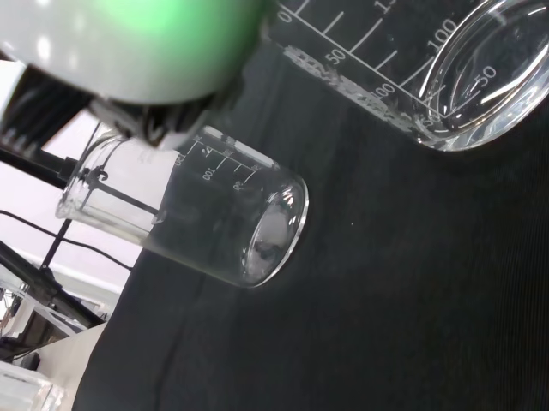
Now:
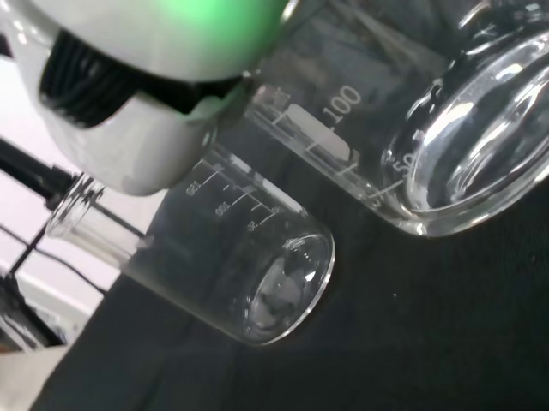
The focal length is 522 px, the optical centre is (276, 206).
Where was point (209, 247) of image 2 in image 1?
[200, 208]
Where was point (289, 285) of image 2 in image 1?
[275, 231]
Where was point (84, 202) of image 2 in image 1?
[81, 181]
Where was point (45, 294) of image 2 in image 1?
[85, 285]
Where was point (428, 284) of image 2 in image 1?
[376, 210]
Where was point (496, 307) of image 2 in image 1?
[422, 219]
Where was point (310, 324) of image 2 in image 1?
[291, 262]
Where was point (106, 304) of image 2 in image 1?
[133, 278]
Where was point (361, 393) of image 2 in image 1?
[330, 306]
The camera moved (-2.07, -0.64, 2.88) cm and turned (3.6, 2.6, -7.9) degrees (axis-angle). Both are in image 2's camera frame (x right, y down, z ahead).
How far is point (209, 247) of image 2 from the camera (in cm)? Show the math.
Match in image 1: (200, 208)
Lens distortion: small
With the camera's turn undone = (200, 208) rotated by (-3.6, -2.6, 7.9) degrees = (174, 229)
Shift in x = 174 − 209 = -35 px
Pixels from centre = 174 − 276 = -102 px
Depth = (focal length × move right − pixels from centre × move ahead) ÷ shift = (522 × (-2.07) − (-102) × 2.88) ÷ (-35) = (-1080.54 − (-293.76)) ÷ (-35) = -786.78 ÷ (-35) = 22.5 cm
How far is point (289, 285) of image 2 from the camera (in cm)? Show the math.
Match in image 1: (275, 231)
Lens distortion: small
With the camera's turn undone = (275, 231) rotated by (-3.6, -2.6, 7.9) degrees = (246, 262)
Shift in x = 246 − 289 = -43 px
Pixels from centre = 246 − 276 = -30 px
Depth = (focal length × move right − pixels from centre × move ahead) ÷ shift = (522 × (-2.07) − (-30) × 2.88) ÷ (-43) = (-1080.54 − (-86.4)) ÷ (-43) = -994.14 ÷ (-43) = 23.1 cm
